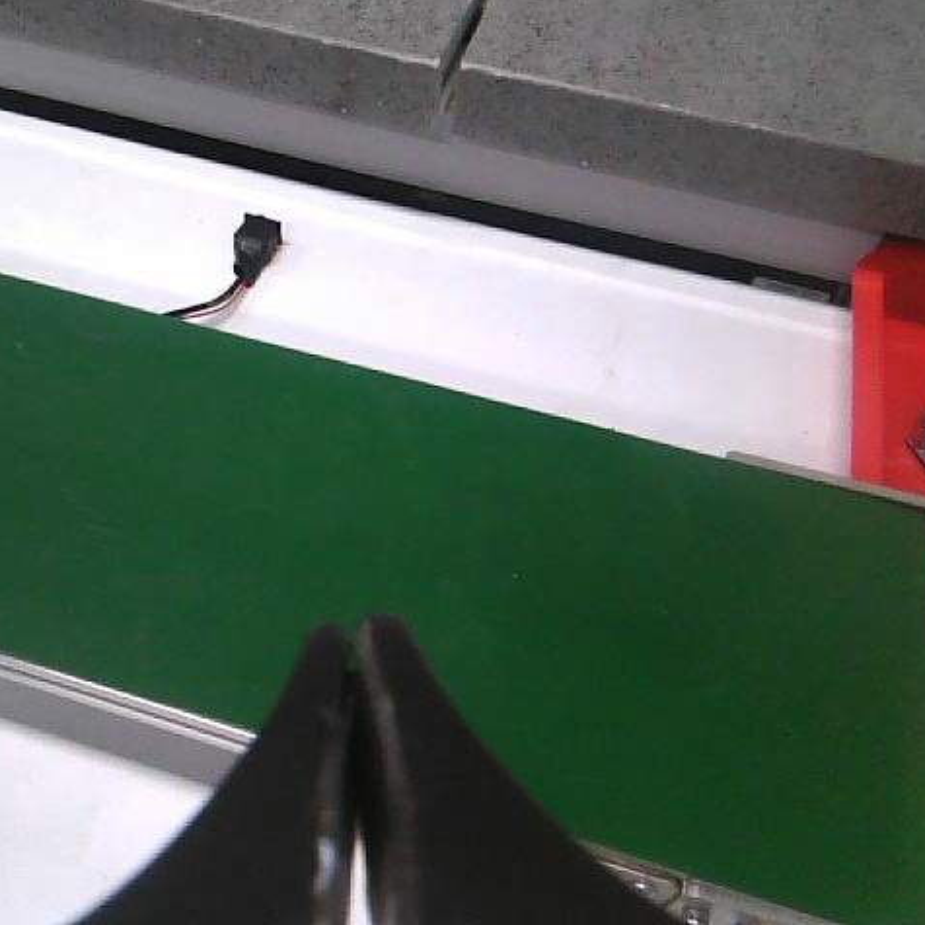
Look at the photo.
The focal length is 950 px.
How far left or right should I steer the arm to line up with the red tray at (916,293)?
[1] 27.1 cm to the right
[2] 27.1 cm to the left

1

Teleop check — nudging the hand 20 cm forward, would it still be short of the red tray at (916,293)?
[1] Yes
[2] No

1

